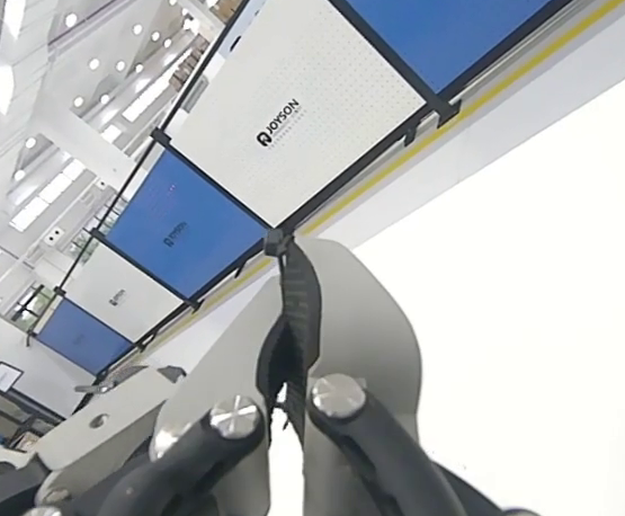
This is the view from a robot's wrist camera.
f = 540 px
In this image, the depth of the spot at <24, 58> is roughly 688.2 centimeters.
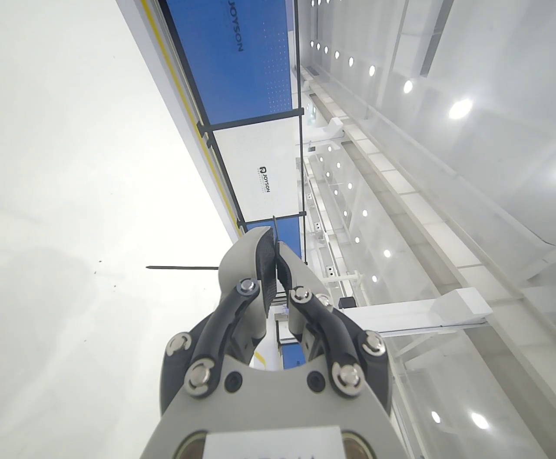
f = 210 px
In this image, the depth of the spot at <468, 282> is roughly 317.3 centimeters.
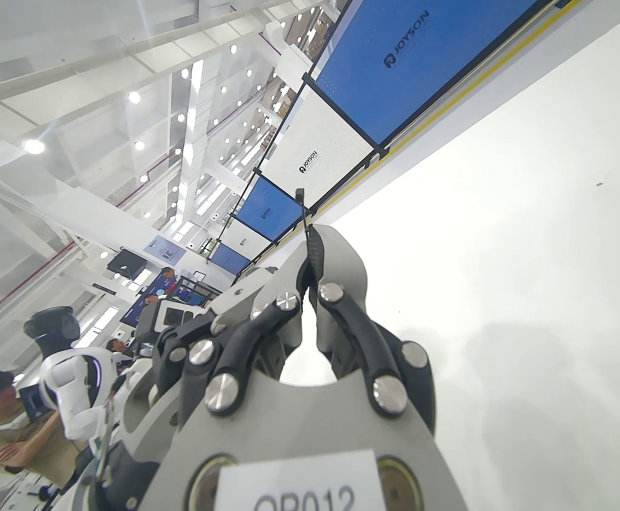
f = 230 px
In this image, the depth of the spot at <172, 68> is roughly 525.4 centimeters.
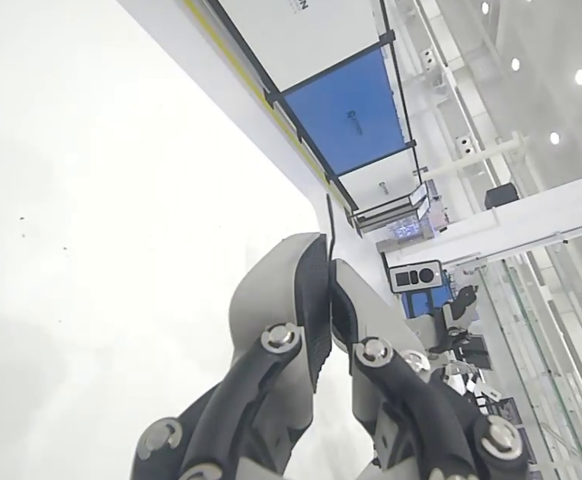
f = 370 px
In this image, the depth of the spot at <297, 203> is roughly 74.5 centimeters.
